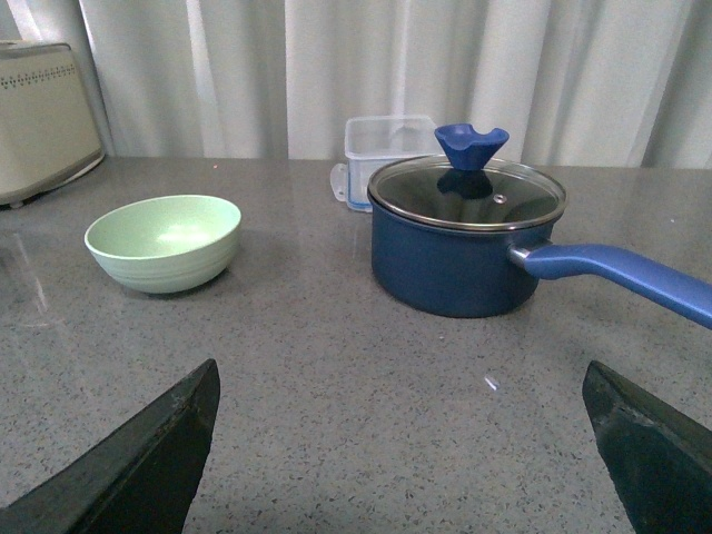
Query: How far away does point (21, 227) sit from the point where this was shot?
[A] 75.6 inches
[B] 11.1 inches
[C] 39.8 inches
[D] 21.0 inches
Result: [D]
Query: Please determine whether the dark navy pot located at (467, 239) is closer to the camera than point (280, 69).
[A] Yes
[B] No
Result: [A]
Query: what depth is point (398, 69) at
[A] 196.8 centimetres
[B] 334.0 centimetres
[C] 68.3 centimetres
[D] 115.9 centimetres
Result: [C]
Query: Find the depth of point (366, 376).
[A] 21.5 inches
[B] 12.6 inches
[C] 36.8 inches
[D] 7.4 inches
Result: [B]
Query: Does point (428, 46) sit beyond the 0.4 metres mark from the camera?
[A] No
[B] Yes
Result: [B]
